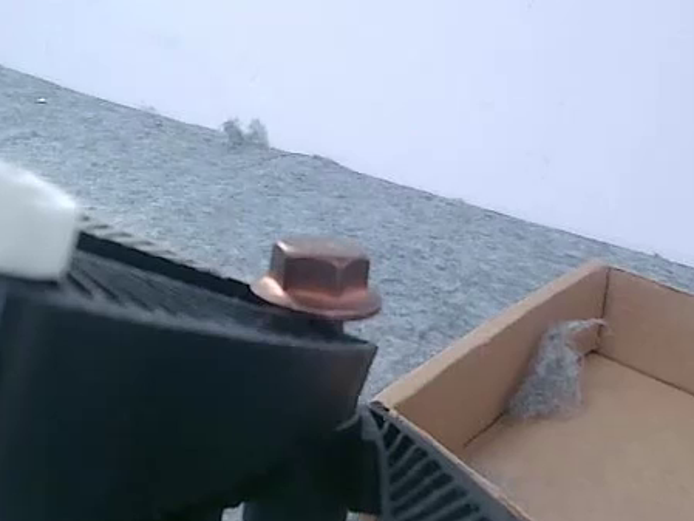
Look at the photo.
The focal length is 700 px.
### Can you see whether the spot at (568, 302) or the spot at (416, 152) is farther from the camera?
The spot at (416, 152).

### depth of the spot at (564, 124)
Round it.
48 cm.

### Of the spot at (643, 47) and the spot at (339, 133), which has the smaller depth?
The spot at (643, 47).

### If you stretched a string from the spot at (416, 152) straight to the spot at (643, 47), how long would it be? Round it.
17 cm.

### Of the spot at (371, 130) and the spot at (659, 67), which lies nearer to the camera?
The spot at (659, 67).

